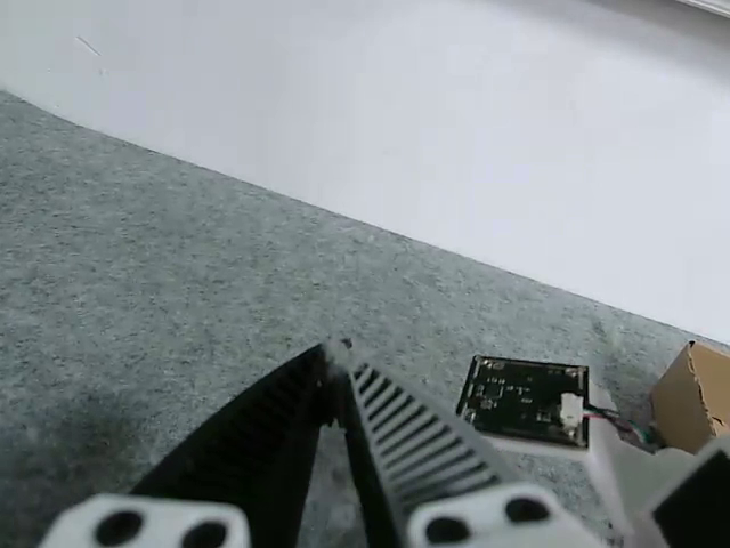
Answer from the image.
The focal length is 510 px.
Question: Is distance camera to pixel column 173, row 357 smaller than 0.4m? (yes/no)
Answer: yes

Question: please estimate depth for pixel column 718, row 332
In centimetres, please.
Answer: 48.8cm

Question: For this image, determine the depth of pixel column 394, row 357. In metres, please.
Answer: 0.344m

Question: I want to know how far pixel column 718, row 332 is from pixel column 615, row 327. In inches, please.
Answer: 4.6in

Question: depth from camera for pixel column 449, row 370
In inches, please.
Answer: 13.8in

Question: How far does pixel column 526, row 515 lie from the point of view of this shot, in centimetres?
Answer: 7.5cm

